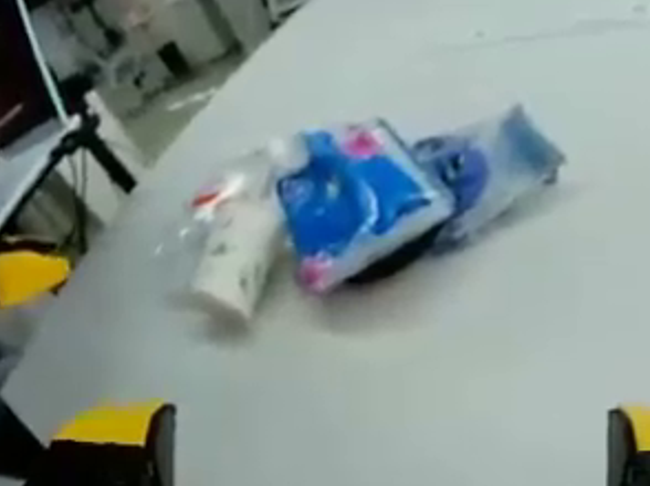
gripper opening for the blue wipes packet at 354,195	105 mm
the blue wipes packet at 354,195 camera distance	314 mm
